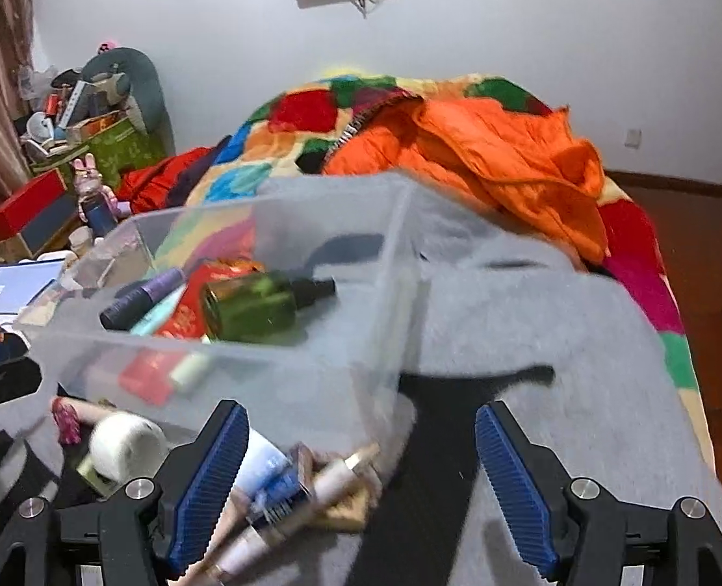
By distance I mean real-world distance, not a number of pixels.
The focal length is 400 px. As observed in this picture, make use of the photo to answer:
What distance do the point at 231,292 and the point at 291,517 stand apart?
138 mm

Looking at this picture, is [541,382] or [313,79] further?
[313,79]

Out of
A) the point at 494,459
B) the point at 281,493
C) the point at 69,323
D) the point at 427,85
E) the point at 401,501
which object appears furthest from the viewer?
the point at 427,85

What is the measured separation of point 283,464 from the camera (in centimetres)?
15.3

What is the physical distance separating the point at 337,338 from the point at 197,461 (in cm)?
17.8

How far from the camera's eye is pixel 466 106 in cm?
47.1

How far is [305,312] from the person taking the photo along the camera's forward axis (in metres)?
0.278

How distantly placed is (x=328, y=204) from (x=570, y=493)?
24.4cm

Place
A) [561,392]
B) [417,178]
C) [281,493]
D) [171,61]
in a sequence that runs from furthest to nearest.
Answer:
[171,61] > [417,178] > [561,392] > [281,493]

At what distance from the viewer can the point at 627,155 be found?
1550 mm

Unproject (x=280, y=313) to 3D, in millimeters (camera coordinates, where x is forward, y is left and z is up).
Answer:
(251, 51, -13)

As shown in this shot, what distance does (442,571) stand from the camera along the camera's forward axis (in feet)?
0.438

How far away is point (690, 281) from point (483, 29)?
1.255 metres

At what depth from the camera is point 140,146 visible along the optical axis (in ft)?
5.192

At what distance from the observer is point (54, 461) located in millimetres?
190

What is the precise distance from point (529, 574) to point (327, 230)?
0.249 metres

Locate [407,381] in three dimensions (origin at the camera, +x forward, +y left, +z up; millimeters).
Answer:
(220, -26, -49)

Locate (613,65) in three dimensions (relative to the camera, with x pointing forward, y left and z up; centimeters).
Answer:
(128.0, -109.6, 100.2)

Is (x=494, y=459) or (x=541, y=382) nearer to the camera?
(x=494, y=459)

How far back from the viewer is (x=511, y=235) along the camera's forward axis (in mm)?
411

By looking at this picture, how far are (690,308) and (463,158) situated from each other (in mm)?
1161

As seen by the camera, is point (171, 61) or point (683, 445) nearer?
point (683, 445)

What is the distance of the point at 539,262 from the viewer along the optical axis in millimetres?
356
